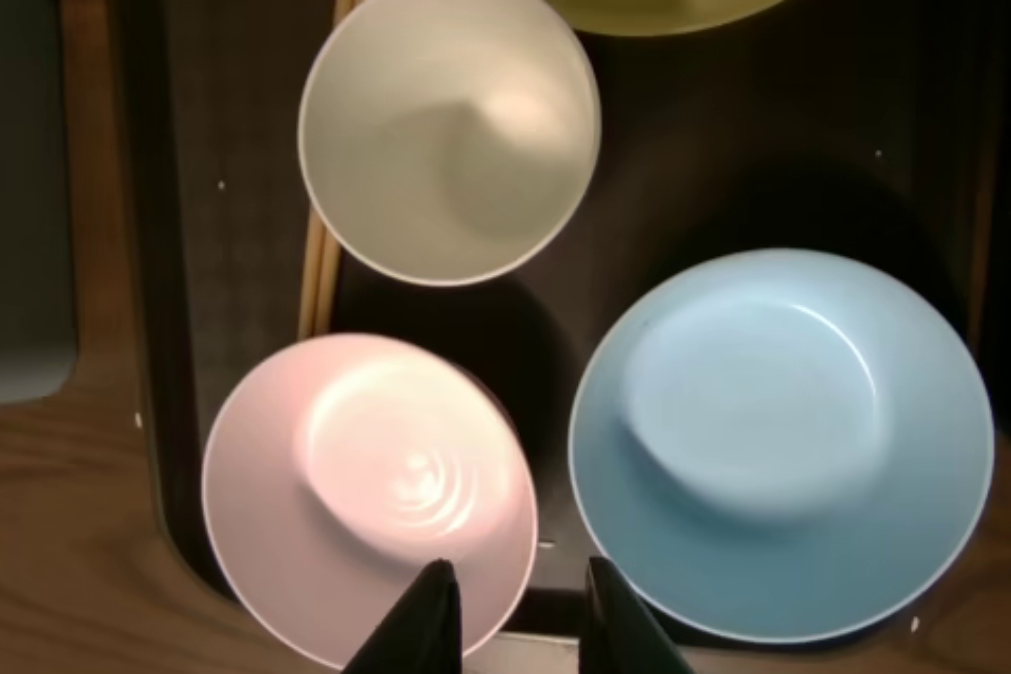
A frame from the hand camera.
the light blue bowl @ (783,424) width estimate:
117 millimeters
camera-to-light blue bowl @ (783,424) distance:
240 millimeters
